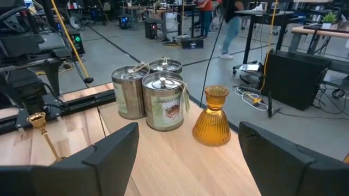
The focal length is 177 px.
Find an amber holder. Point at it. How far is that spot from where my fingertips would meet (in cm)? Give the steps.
Where the fingertips would meet: pixel (190, 129), depth ≈ 10.9 cm
Amber holder: pixel (213, 116), depth ≈ 30.0 cm
Forward = object depth - fingertip depth = 30.0 - 10.9 = 19.1 cm
Right of the fingertips ≈ 5.7 cm
Down from the fingertips ≈ 1.2 cm
Straight-line distance = √(forward² + right² + down²) = √(19.1² + 5.7² + 1.2²) = 20.0 cm
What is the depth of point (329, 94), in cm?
236.2
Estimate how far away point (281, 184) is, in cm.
7.1
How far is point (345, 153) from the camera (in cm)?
152.2
